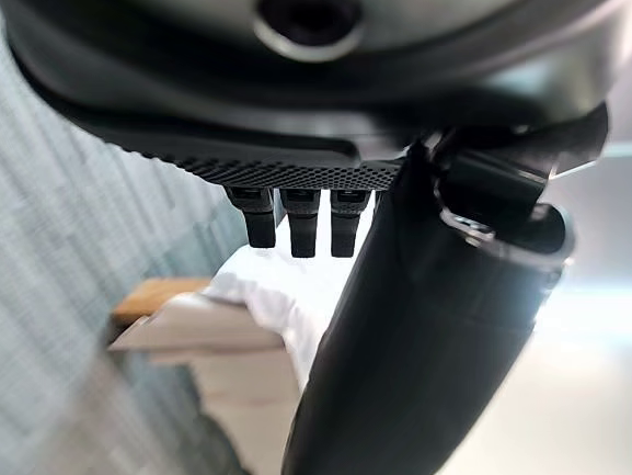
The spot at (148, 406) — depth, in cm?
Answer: Maybe 93.1 cm.
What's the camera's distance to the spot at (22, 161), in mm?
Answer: I'd say 675 mm.
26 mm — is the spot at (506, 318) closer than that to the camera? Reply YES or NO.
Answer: NO
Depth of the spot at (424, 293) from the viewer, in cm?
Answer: I'd say 6.4 cm.
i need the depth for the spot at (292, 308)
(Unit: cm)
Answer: Roughly 72.9 cm from the viewpoint.
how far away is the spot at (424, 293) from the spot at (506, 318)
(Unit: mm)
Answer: My estimate is 17 mm.
